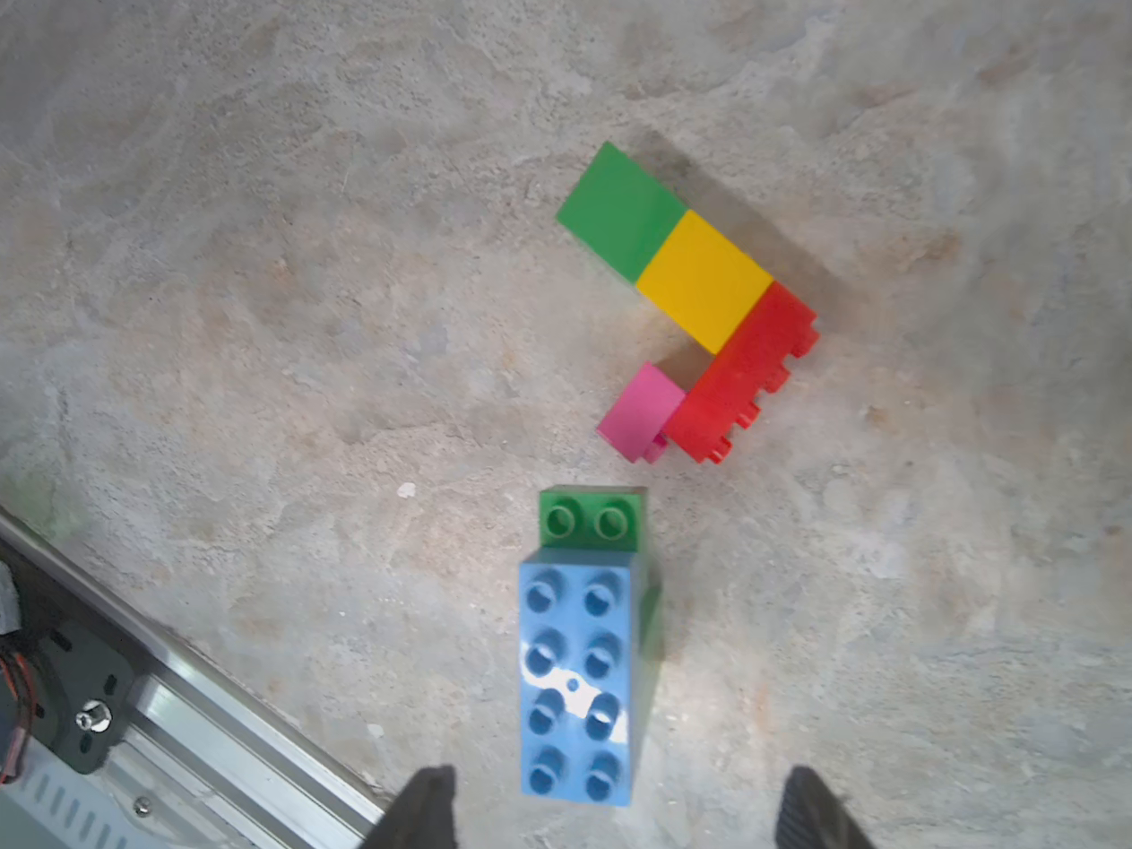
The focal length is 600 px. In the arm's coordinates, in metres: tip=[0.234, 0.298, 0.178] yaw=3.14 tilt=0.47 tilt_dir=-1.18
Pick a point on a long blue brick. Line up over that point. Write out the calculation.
Long blue brick: pixel (578, 680)
Where the gripper would land: (692, 561)
Gap right in the image ≈ -0.024 m
Gap up in the image ≈ -0.011 m
Image right, in the arm's axes = (cos(yaw), sin(yaw)) = (cos(3.14), sin(3.14)) = (-1.000, 0.002)
Image up, in the arm's axes = (-sin(yaw), cos(yaw)) = (-0.002, -1.000)
Move = gap right × image right + gap up × image up = -0.024 × (-1.000, 0.002) + (-0.011) × (-0.002, -1.000) = (0.024, 0.011) m
Goal = tip + move = (0.234, 0.298) + (0.024, 0.011) = (0.258, 0.309) m
Length of the move = √(0.024² + 0.011²) = 0.026 m
Already lined up (within 0.02 m)? 0.026 ≥ 0.02, so no
